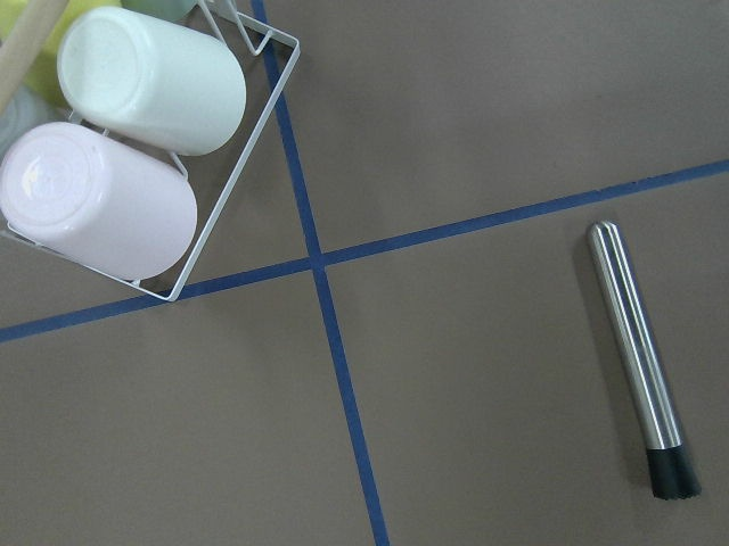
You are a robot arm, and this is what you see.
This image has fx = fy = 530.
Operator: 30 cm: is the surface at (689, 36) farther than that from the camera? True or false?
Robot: true
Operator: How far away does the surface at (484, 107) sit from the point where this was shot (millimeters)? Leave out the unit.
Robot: 435
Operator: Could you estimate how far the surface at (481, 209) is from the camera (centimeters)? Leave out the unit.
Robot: 42.3
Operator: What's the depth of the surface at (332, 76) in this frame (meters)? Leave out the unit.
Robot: 0.432
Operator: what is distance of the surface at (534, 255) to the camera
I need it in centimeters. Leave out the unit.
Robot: 42.0
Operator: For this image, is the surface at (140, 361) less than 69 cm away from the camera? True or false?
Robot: true
